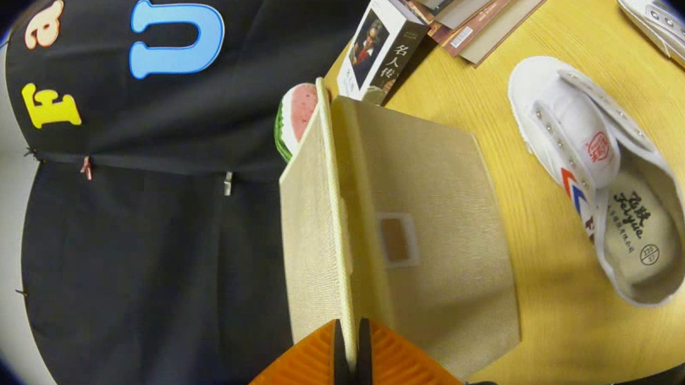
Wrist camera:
I'd like to know the distance between the small boxed book near column 381, row 50 and the wooden table near column 567, row 325. Don't use digits.
Forty-six centimetres.

Which one's nearer, the wooden table near column 567, row 325 or the small boxed book near column 381, row 50?
The wooden table.

what is distance between the spot at column 128, row 181 and the spot at column 185, row 261
Don't use digits.
Fifty centimetres.

